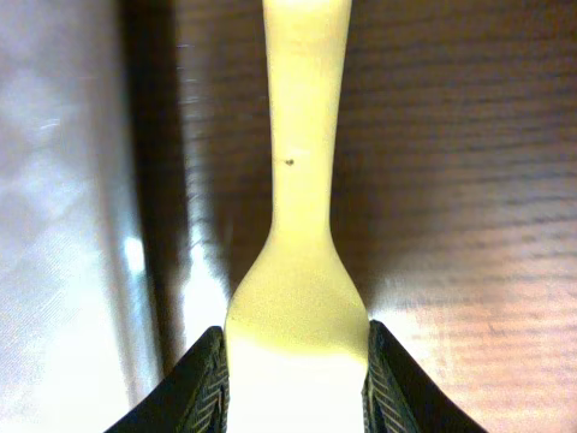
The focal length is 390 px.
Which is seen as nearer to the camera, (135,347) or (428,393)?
(428,393)

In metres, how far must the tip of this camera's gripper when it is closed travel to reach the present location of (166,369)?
0.039

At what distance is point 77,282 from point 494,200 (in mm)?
105

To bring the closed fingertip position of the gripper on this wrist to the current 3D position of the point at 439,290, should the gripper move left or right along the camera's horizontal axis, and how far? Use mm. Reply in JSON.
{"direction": "right", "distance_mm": 40}

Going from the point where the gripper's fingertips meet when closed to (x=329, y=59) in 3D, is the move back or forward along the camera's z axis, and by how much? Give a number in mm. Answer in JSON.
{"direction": "back", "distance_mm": 18}

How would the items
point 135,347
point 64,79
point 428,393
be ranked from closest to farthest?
point 428,393
point 64,79
point 135,347

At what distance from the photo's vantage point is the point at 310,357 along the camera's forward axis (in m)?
0.087

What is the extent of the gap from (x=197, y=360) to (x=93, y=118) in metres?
0.056

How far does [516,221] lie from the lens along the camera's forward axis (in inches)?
3.71

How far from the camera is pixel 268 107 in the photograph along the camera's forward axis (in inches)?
3.36

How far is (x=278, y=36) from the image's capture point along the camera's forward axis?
0.075 m

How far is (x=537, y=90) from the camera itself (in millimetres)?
83

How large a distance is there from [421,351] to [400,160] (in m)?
0.055

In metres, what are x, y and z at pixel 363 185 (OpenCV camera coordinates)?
(0.018, -0.007, 0.091)

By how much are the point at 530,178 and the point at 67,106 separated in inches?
4.15

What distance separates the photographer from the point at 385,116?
0.281ft

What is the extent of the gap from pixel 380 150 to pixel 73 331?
0.093 metres

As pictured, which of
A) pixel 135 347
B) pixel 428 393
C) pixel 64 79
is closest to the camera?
pixel 428 393

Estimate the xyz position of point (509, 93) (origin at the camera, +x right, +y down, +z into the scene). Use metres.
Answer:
(0.048, -0.027, 0.084)

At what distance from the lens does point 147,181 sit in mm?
91

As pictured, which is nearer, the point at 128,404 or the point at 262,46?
the point at 262,46

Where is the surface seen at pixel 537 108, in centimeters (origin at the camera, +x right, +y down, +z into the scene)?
(5.5, -2.4, 8.5)

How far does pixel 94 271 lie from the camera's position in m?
0.098

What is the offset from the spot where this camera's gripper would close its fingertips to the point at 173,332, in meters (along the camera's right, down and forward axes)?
(-0.031, -0.003, 0.012)

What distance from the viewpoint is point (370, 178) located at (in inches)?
3.58
